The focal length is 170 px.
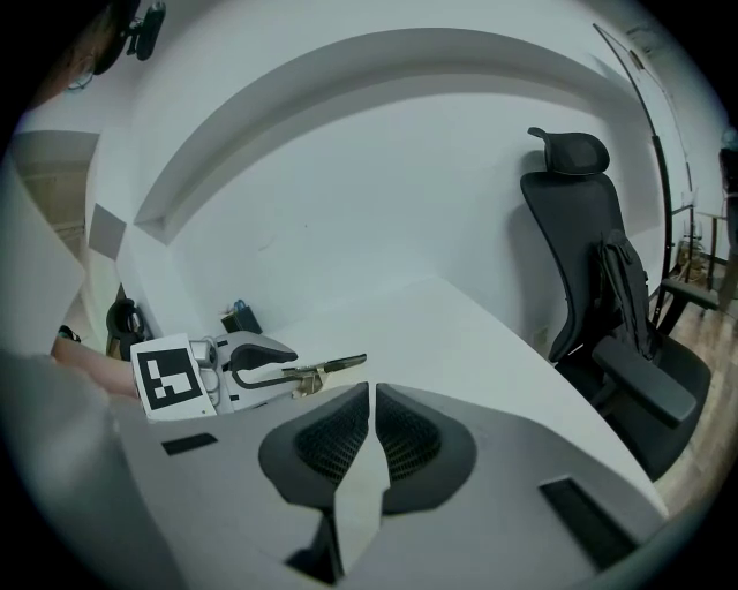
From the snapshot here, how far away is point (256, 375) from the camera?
0.363 m

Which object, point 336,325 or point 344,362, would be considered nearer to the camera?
point 344,362

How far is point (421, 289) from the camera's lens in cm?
49.8

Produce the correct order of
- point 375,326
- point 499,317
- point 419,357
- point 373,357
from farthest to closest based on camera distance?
1. point 499,317
2. point 375,326
3. point 373,357
4. point 419,357

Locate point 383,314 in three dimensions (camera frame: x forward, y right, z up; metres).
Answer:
(0.441, 0.035, -0.046)

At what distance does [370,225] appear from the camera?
541 millimetres

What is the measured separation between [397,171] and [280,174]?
402mm

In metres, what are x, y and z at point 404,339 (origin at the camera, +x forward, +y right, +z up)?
(0.306, 0.062, -0.078)

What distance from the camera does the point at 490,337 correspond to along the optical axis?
22.2 cm

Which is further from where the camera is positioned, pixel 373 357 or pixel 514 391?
pixel 373 357

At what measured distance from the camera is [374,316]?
448mm

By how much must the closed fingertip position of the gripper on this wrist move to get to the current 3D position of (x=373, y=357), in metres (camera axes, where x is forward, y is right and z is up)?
(0.183, 0.013, -0.053)

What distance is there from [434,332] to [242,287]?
73.6 cm

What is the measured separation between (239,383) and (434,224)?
61.5cm

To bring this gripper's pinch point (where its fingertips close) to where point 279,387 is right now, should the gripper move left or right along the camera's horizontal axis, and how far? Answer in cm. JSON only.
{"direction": "left", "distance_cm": 10.9}

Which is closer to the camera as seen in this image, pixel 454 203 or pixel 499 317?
pixel 454 203

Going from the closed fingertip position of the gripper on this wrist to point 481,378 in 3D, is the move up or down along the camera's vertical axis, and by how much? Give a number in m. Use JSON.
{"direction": "down", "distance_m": 0.042}

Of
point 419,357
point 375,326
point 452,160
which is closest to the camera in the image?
point 419,357

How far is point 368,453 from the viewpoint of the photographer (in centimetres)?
14.1

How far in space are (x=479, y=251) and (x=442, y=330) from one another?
0.420 m

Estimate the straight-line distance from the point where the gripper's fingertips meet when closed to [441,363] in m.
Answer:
0.158

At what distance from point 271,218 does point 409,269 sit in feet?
1.721

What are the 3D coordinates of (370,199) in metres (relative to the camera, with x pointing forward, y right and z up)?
(0.516, 0.003, 0.309)

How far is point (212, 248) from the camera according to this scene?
1.942 feet

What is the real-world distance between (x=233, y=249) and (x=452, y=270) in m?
0.846

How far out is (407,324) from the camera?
349 mm

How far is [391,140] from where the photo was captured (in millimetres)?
451
